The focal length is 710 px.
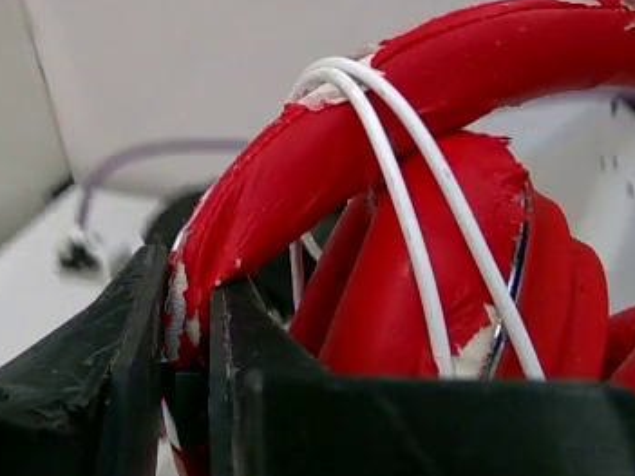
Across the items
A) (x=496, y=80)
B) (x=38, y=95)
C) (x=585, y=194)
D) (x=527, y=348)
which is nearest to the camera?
(x=527, y=348)

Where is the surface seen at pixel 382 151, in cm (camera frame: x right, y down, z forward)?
(1.1, -1.5, 12.4)

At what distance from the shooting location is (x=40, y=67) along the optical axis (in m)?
1.03

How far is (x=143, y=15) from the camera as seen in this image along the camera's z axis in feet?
2.99

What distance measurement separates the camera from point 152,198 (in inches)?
42.09

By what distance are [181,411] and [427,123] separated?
69mm

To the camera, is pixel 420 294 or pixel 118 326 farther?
pixel 420 294

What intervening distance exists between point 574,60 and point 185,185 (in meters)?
0.96

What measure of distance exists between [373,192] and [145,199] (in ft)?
3.19

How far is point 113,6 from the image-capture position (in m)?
0.92

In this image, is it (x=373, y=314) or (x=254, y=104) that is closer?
(x=373, y=314)

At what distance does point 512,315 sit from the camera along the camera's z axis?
0.385ft

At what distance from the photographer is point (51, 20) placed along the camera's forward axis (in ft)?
3.19

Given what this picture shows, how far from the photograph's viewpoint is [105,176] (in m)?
1.12

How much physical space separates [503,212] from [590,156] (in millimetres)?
368

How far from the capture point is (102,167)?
3.648ft

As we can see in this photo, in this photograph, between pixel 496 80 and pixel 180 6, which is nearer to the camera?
pixel 496 80

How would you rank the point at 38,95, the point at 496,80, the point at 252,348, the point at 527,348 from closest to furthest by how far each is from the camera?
1. the point at 252,348
2. the point at 527,348
3. the point at 496,80
4. the point at 38,95

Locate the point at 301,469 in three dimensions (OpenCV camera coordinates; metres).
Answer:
(-0.001, 0.011, 0.035)

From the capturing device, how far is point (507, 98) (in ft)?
0.47

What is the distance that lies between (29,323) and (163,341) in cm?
78.9

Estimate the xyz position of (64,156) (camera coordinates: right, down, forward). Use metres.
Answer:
(-0.419, -0.134, 1.128)

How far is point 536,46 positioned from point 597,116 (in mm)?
334
